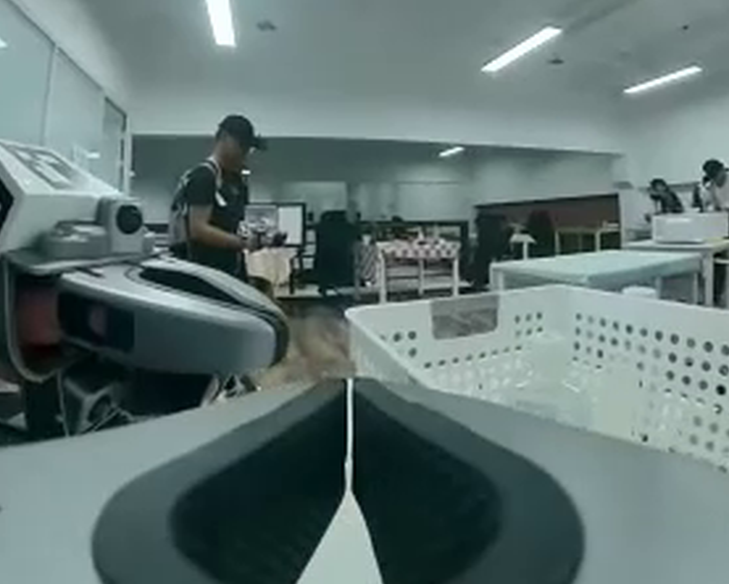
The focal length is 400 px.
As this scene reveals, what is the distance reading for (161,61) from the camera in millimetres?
4141

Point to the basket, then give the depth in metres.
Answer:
(685, 385), 0.297 metres

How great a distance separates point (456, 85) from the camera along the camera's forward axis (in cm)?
493.9

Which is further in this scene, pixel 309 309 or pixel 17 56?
pixel 309 309

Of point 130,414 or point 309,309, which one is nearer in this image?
point 130,414

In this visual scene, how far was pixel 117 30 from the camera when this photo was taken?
337.7 cm

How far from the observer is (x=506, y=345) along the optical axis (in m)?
0.416

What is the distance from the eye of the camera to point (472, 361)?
15.94 inches

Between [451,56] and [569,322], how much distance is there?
18.900 feet

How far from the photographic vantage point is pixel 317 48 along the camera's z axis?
4528mm

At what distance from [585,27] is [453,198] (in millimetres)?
2967

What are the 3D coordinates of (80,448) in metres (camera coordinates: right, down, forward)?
(-0.050, 0.031, 0.064)

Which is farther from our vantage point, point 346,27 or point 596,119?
point 596,119

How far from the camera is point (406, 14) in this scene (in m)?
3.997

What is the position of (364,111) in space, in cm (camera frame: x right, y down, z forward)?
(1.0, -233.2, 481.3)

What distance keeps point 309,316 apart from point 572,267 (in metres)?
2.848

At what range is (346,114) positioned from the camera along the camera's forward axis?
4.776 m

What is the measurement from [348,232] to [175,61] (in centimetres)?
318.0
